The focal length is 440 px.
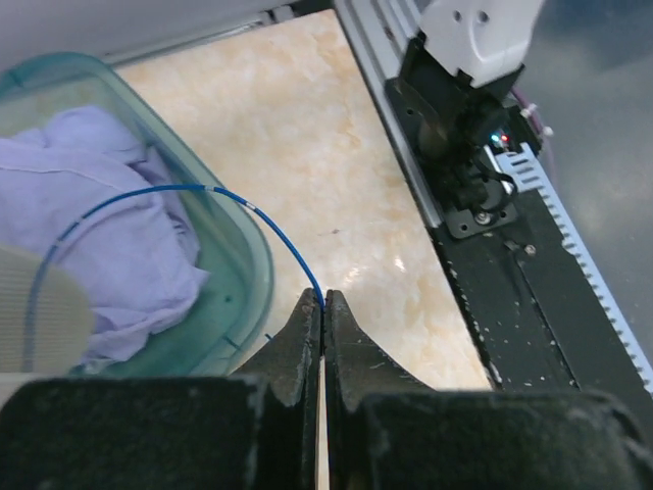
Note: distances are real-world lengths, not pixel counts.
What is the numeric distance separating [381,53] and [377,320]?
12.36 inches

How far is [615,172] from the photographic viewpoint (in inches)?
17.54

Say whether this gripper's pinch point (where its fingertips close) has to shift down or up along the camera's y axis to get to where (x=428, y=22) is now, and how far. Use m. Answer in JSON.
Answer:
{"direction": "up", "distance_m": 0.177}

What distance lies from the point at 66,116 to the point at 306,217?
24.7 centimetres

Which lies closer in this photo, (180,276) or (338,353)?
(338,353)

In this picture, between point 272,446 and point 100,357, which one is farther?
point 100,357

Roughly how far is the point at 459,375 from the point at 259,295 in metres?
0.19

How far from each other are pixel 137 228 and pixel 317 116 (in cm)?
23.0

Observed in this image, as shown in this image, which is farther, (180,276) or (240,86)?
(240,86)

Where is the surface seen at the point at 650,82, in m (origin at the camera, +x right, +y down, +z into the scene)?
(0.355, -0.178, 0.479)

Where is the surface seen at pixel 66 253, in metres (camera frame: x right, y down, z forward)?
(-0.212, 0.007, 0.356)

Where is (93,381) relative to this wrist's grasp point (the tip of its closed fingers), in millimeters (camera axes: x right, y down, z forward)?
(-18, -9, -115)

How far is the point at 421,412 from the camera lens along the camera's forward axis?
32 millimetres

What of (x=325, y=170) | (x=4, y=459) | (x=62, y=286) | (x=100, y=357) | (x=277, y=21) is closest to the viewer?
(x=4, y=459)

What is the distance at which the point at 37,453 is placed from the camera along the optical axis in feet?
0.10

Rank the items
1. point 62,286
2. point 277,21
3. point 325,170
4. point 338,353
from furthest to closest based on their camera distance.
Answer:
point 277,21
point 325,170
point 62,286
point 338,353

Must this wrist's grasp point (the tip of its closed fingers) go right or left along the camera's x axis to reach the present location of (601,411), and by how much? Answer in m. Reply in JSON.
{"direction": "right", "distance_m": 0.021}

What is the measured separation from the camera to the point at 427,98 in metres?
0.34

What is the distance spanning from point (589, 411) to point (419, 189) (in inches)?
17.08

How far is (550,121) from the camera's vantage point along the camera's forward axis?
47.1 centimetres

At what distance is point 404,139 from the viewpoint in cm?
47.5

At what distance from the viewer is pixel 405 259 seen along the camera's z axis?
430 mm

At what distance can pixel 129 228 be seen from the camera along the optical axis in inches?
14.66

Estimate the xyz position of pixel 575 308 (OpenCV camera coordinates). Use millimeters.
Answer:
(227, 58, 399)

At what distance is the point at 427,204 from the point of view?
447mm

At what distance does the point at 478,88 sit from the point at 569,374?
0.26m

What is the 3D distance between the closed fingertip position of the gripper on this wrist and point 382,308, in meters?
0.27
